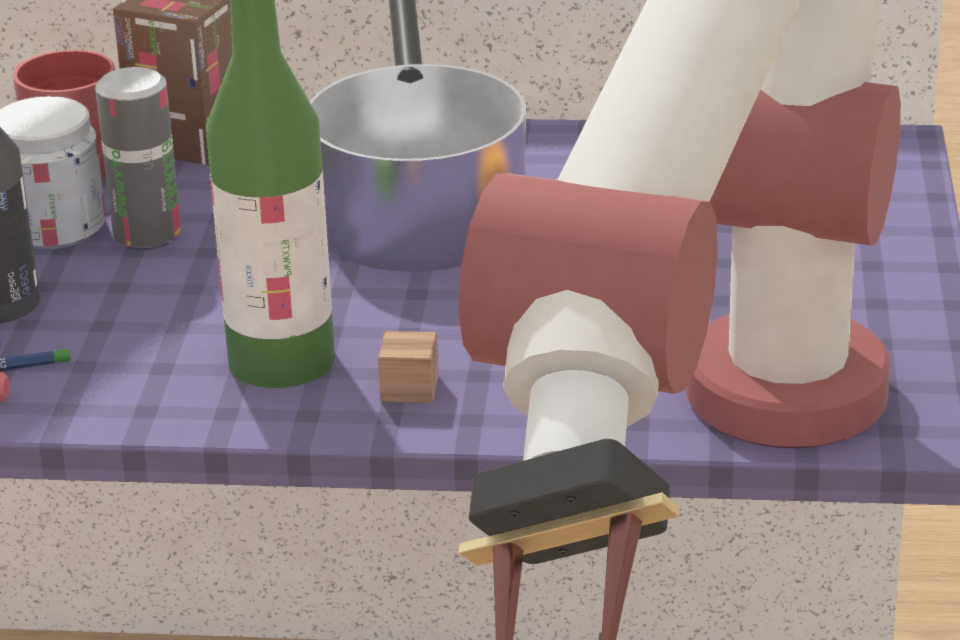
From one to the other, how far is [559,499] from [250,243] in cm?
48.9

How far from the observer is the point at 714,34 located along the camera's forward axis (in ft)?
4.34

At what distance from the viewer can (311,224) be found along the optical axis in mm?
1612

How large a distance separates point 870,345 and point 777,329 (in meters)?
0.09

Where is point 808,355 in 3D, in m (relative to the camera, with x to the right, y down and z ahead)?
(0.217, 0.023, 1.573)

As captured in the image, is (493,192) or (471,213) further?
(471,213)

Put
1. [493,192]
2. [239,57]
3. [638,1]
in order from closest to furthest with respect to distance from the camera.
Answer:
1. [493,192]
2. [239,57]
3. [638,1]

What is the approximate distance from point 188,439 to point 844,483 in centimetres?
43.9

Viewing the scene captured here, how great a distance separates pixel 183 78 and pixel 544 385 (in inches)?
31.08

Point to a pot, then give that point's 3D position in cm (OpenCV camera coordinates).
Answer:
[413, 124], at (-5.4, -15.7, 191.6)

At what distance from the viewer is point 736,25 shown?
1330 mm

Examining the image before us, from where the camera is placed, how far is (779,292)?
5.082 feet

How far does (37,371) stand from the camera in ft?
5.54

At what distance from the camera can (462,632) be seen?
251.7 centimetres

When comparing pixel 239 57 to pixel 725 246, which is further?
pixel 725 246

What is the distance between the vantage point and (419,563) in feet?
8.12

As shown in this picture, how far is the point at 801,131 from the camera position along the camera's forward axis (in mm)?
1490

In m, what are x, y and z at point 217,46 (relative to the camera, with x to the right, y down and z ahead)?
(-0.213, -0.222, 1.935)

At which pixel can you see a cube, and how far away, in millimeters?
(408, 367), 1625 millimeters
